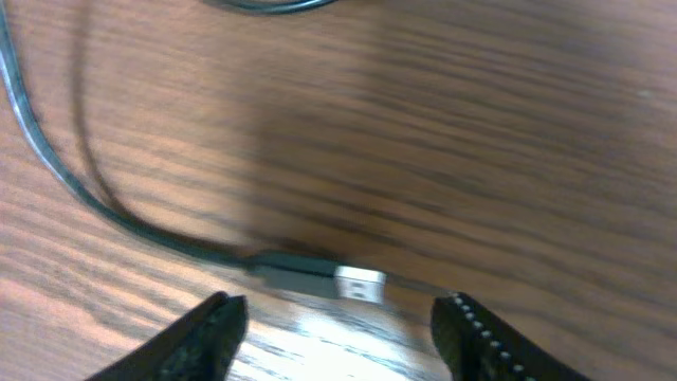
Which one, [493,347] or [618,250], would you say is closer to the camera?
[493,347]

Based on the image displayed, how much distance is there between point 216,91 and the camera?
125 mm

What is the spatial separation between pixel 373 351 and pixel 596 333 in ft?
0.24

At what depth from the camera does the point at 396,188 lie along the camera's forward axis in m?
0.12

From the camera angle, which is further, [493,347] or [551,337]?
[551,337]

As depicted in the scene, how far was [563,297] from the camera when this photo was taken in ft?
0.38

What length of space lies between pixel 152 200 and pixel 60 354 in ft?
0.23

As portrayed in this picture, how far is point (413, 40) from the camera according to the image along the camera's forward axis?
118mm

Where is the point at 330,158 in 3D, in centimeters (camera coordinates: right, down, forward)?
(-0.4, -1.2, 12.1)

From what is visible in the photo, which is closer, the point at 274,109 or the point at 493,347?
the point at 493,347

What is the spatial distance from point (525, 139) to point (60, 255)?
17.5cm

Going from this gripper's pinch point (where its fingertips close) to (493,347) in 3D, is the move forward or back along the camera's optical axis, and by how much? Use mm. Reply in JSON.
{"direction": "back", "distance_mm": 24}

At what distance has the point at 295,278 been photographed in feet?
0.37

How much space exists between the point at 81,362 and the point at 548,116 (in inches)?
7.54

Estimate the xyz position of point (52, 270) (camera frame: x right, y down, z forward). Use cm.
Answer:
(-11.1, 3.0, 13.0)

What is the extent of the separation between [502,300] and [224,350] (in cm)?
9.0

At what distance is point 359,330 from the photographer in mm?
120

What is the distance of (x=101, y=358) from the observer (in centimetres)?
12.9

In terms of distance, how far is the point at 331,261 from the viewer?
0.387 ft

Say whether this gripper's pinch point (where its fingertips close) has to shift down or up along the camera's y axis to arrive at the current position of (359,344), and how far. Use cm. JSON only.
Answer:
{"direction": "down", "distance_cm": 2.0}

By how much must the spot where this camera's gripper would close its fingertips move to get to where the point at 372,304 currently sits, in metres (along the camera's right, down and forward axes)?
(0.012, 0.006, 0.025)

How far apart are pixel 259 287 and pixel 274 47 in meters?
0.09

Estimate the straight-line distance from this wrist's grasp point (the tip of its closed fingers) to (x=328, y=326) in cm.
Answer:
3.0

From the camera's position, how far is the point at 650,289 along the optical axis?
11.2 centimetres

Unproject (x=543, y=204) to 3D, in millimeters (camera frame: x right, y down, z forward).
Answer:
(68, 5, 115)
